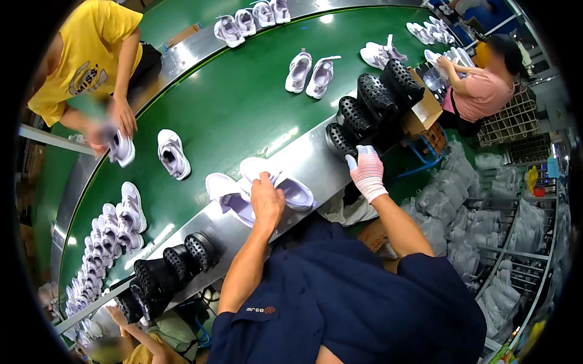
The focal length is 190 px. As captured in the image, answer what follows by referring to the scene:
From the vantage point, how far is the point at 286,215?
639 mm

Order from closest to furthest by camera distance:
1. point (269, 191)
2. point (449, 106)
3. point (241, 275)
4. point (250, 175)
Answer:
point (241, 275) < point (269, 191) < point (250, 175) < point (449, 106)

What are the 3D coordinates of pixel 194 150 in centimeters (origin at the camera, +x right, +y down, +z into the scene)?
(-39.2, -12.8, 61.7)

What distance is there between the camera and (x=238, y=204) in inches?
20.61

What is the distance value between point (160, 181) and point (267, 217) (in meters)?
0.508

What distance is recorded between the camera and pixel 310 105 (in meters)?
0.694

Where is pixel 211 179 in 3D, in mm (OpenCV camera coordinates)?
(-280, -14, 550)

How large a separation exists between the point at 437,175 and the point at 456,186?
243 millimetres

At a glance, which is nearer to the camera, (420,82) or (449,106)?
(420,82)

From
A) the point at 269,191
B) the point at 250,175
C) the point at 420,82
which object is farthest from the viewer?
the point at 420,82

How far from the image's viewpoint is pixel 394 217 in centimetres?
39.4

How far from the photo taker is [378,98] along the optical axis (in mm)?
439

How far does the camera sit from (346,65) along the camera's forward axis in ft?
2.380

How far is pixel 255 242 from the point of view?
1.260 ft

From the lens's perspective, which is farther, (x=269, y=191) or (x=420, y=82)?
(x=420, y=82)

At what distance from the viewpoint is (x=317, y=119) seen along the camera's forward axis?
71.4 centimetres

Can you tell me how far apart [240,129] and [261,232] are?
1.371 feet

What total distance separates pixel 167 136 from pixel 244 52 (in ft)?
1.576

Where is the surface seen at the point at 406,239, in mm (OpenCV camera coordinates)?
(241, 123, 353)

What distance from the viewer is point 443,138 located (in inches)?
35.71

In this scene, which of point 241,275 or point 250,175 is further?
point 250,175

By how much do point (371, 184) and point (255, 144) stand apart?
1.400ft

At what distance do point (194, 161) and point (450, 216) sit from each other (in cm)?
184.2
